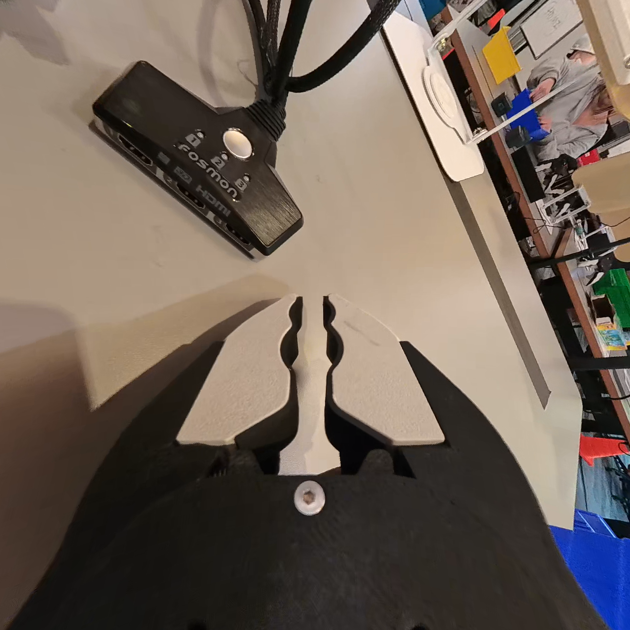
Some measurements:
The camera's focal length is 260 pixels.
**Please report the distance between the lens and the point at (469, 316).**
The point at (469, 316) sits about 29.2 centimetres away.

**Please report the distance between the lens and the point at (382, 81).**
The point at (382, 81) sits about 28.6 centimetres away.

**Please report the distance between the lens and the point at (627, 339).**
The point at (627, 339) sits about 159.6 centimetres away.

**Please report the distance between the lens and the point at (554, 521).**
The point at (554, 521) sits about 30.7 centimetres away.

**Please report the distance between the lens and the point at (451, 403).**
The point at (451, 403) sits about 7.2 centimetres away.

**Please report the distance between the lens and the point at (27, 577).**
The point at (27, 577) sits about 8.0 centimetres away.

